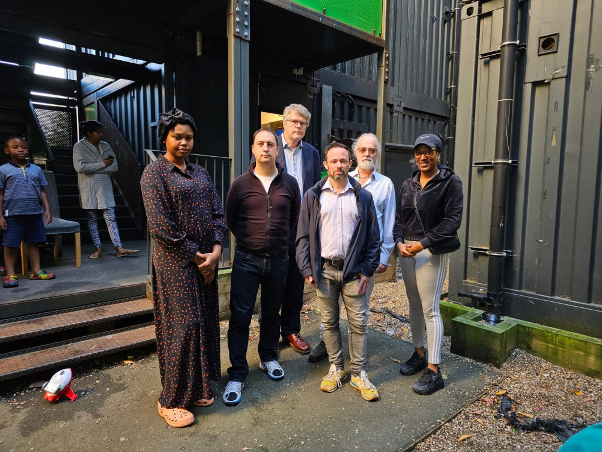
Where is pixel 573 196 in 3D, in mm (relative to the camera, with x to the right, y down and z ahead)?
(2337, -256, 3256)

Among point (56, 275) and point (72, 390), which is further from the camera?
point (56, 275)

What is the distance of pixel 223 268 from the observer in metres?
4.31

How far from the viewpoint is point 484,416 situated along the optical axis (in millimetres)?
2557

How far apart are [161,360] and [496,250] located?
3.01m

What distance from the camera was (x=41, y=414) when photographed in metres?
2.55

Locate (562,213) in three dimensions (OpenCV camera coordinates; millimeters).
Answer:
(2287, -108, 3318)

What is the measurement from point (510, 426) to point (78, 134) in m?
10.4

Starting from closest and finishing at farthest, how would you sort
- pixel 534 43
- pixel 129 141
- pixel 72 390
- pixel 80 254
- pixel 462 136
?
pixel 72 390 < pixel 534 43 < pixel 462 136 < pixel 80 254 < pixel 129 141

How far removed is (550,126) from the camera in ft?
11.1

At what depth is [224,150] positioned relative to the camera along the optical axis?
6.18 m

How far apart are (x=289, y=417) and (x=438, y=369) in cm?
119

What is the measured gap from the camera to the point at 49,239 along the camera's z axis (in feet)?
17.2

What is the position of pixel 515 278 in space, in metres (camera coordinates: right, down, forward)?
(2.05, 0.50, 3.62)

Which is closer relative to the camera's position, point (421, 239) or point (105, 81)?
point (421, 239)

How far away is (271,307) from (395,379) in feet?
3.73

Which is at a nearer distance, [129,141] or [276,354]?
[276,354]

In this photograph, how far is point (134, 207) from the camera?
22.7 feet

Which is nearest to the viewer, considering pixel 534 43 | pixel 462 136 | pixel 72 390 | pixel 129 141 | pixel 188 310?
pixel 188 310

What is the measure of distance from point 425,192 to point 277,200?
3.56 ft

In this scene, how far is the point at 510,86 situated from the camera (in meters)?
3.42

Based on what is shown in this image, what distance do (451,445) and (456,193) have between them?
5.27 feet

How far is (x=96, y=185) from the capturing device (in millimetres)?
5082
